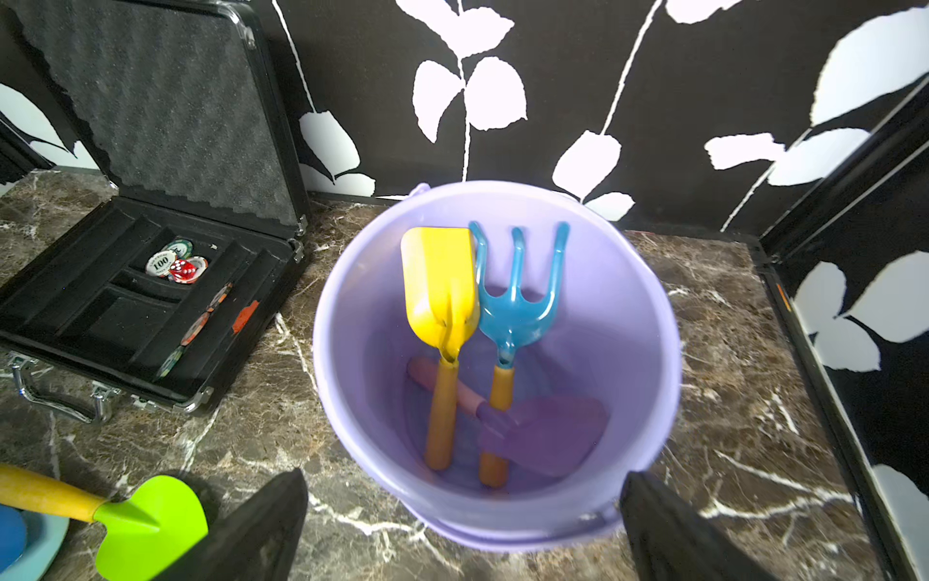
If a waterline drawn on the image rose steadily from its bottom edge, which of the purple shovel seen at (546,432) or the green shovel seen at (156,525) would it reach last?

the purple shovel

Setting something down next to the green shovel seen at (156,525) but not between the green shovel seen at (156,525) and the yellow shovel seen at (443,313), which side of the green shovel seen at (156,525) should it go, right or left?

left

